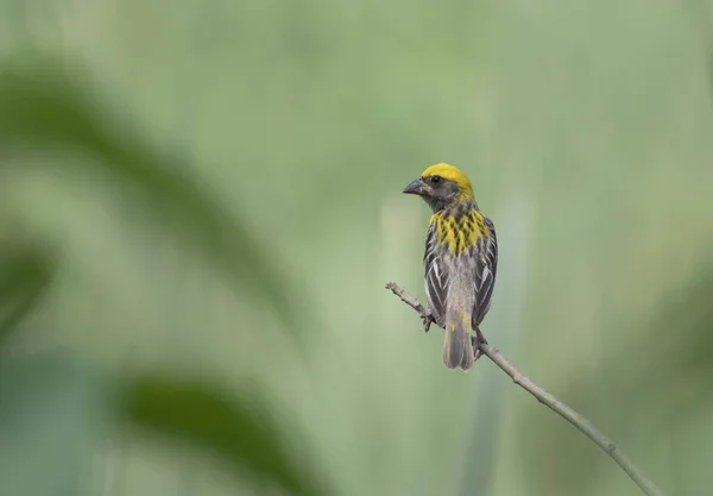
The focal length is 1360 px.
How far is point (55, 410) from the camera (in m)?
0.467
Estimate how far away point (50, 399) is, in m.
0.469
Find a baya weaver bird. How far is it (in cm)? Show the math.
Position in the image: (456, 262)
Edge pixels: (447, 164), (466, 369)
Size in the image = sqrt((466 - 447)**2 + (369 - 164)**2) = 206 px
Physical size ~ 14.0 cm
Distance = focal length * physical size / size in the image = 1360 * 14.0 / 206 = 92.4 cm
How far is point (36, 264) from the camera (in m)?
0.506
